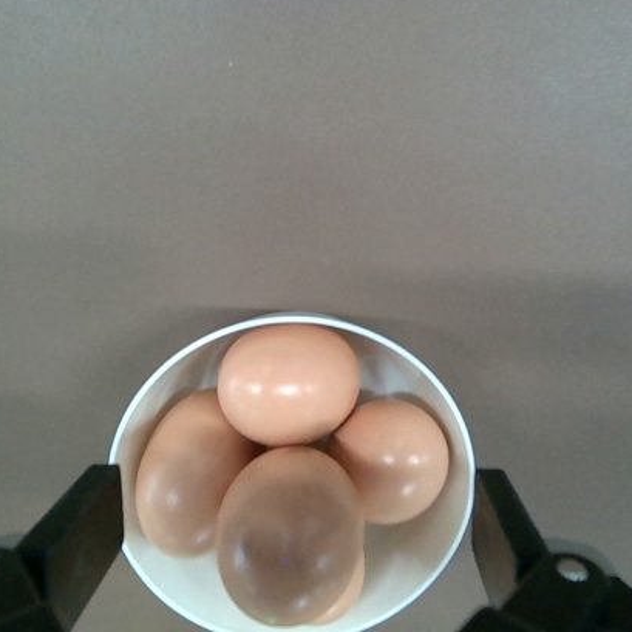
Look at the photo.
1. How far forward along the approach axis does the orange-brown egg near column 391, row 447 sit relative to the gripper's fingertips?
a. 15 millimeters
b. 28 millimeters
b.
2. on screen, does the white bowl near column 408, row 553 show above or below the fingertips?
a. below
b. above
a.
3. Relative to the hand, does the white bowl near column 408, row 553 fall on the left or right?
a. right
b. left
a.
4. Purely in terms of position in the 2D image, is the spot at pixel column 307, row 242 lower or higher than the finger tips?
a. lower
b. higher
b.
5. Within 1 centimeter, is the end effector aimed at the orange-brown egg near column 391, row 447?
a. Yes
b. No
b.
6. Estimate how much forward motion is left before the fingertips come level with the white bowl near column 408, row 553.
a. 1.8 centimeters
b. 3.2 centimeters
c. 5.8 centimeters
b.
